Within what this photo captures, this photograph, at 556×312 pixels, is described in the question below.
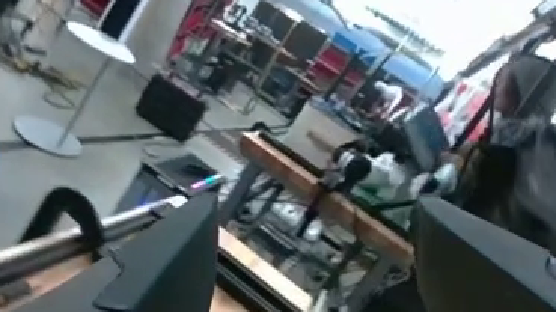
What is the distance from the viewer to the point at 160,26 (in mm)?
3866

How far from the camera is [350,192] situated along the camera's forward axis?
5.875ft

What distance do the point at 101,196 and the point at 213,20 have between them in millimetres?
2782

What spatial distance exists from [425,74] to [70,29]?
127.77 inches

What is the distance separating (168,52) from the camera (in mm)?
3930

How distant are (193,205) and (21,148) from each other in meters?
2.703

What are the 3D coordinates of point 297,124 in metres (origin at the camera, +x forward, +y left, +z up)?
(1.869, -0.074, 0.122)

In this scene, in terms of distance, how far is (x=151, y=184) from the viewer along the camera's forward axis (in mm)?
1788

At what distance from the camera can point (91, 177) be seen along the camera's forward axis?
8.616ft

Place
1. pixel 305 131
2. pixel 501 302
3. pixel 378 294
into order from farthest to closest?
pixel 305 131 → pixel 378 294 → pixel 501 302

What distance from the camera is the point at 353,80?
3745 mm

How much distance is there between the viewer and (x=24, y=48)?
11.793 ft

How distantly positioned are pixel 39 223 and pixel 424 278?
0.636m

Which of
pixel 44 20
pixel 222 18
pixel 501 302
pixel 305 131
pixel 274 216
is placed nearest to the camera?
pixel 501 302

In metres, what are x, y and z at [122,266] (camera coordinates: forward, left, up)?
(0.071, 0.022, -0.016)

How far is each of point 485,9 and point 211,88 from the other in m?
2.688

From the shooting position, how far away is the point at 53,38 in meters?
3.885

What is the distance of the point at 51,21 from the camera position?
386.1 centimetres

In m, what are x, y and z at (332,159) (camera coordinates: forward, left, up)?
(1.837, -0.202, -0.010)

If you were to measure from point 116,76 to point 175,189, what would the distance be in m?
2.904

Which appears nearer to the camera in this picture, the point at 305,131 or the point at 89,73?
the point at 305,131

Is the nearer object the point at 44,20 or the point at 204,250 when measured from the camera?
the point at 204,250

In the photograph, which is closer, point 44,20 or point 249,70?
point 44,20
